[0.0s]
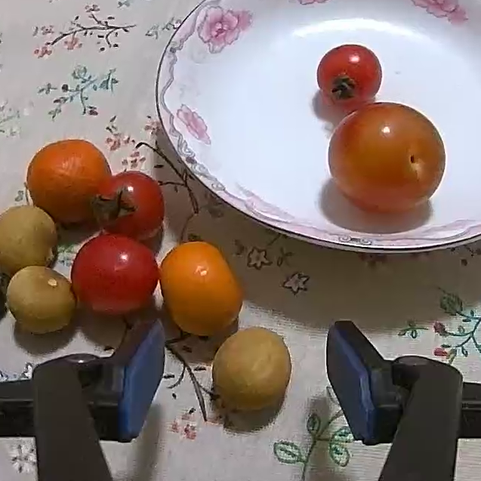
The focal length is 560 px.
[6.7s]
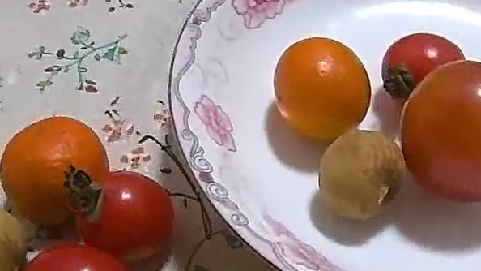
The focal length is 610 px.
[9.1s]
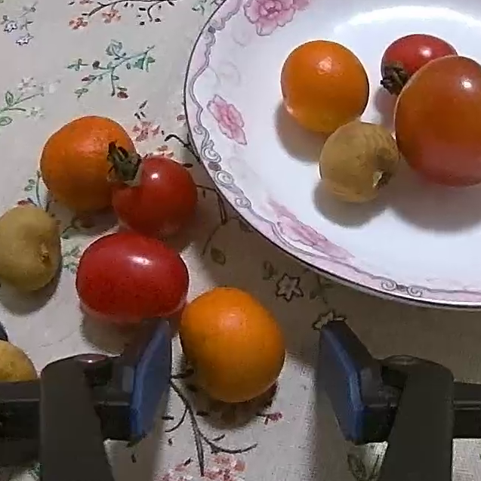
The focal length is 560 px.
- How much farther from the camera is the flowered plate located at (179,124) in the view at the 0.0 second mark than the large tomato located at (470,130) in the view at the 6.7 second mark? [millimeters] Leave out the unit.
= 62
